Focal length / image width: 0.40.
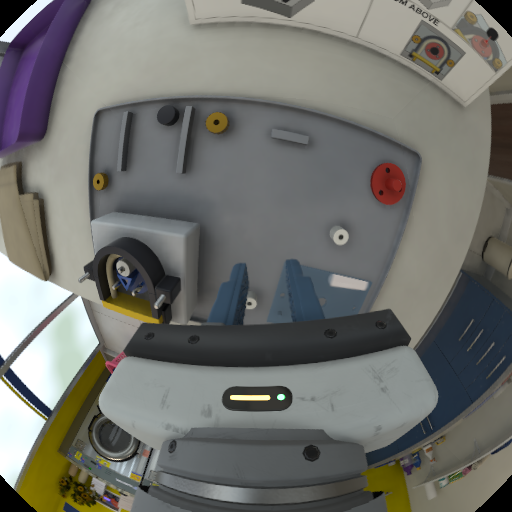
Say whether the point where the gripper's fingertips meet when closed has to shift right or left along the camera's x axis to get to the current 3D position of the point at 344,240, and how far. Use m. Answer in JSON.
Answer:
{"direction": "right", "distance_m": 0.094}

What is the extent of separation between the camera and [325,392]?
4.4 cm

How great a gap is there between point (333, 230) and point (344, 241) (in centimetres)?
1.8

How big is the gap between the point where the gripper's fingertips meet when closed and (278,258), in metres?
0.09

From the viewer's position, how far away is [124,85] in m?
0.17

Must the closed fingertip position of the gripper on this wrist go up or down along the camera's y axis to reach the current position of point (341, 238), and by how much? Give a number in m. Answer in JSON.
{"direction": "up", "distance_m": 0.033}

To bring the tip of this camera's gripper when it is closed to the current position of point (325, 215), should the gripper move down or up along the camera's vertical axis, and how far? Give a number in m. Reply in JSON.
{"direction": "up", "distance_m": 0.061}

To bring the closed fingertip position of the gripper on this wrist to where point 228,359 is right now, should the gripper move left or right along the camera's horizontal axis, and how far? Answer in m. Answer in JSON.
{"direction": "left", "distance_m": 0.018}

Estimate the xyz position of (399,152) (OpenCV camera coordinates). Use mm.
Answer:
(178, -129, 185)

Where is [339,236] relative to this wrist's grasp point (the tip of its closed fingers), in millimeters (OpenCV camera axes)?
(92, -36, 67)

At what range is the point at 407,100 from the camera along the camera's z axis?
0.15 metres

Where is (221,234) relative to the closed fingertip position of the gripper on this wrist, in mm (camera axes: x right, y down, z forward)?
(-51, -39, 80)

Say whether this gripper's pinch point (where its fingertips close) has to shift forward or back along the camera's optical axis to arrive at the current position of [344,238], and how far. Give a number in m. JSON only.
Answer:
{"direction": "forward", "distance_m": 0.056}

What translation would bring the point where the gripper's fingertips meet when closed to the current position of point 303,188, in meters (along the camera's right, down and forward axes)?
(0.045, -0.089, 0.053)

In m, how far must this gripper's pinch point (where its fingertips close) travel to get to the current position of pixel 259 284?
0.11

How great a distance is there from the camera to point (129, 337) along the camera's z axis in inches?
59.42

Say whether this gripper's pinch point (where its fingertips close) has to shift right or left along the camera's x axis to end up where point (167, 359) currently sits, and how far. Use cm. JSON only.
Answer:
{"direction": "left", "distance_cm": 4.0}

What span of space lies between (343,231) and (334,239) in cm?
1.4

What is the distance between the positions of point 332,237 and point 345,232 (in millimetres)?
17

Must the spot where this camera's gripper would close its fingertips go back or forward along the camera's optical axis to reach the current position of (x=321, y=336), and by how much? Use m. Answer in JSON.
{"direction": "back", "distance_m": 0.098}
